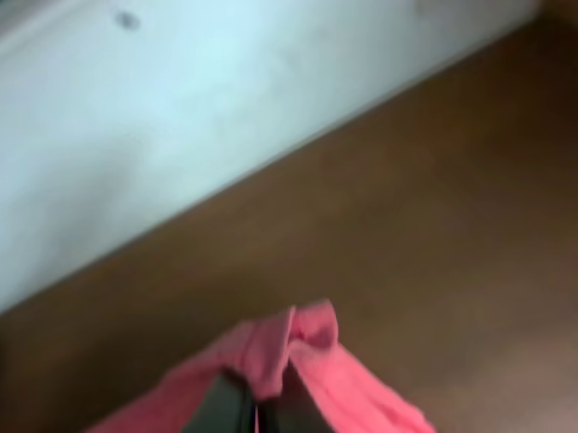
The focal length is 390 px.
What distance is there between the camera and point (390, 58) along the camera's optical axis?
2.079ft

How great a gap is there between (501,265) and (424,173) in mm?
163

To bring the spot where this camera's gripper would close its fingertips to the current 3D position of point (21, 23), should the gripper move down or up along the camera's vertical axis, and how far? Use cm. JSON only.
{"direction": "up", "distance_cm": 22.8}

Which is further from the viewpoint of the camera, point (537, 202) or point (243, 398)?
point (537, 202)

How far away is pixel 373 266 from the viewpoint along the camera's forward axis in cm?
55.8

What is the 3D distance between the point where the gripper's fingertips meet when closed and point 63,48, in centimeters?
44.5

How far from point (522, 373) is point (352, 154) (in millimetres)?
368

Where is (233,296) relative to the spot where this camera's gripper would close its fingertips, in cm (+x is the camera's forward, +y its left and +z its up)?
(49.6, 7.8, -8.7)

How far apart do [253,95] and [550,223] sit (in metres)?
0.431

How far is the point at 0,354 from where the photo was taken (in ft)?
2.135

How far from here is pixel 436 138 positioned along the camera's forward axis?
24.26 inches

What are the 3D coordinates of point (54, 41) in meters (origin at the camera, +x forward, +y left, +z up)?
(0.392, 0.249, 0.187)

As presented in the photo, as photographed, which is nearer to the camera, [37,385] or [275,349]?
[275,349]

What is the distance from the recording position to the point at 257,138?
646 mm

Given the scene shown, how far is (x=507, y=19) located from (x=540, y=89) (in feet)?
0.494

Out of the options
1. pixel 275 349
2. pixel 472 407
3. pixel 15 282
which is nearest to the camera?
pixel 275 349

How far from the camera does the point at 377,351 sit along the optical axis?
510 millimetres

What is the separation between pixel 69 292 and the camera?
66.7 cm

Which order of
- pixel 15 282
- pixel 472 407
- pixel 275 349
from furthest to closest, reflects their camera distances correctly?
pixel 15 282 → pixel 472 407 → pixel 275 349

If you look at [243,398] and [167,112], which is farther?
[167,112]

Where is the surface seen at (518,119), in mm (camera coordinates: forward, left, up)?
(597, -333, 142)

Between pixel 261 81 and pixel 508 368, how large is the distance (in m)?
0.479

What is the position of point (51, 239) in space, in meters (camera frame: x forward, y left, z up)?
(0.619, 0.398, -0.039)

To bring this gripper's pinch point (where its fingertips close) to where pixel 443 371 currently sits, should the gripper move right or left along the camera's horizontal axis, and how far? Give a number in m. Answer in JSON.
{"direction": "right", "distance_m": 0.193}

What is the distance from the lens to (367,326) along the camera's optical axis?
0.526m

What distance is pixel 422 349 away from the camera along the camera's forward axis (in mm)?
500

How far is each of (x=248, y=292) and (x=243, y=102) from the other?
0.284 m
